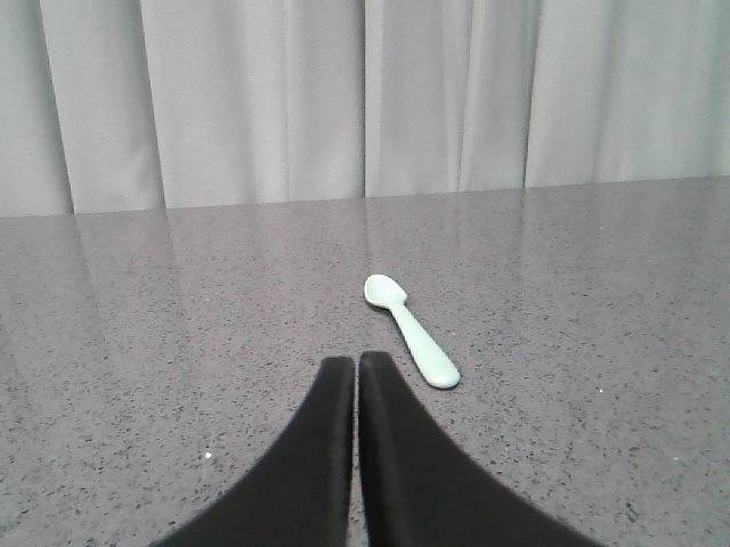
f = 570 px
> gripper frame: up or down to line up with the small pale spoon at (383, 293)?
For pointing at the small pale spoon at (383, 293), the required vertical shift in the gripper frame is down.
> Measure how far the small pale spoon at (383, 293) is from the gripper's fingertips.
Around 34.2 cm to the small pale spoon at (383, 293).
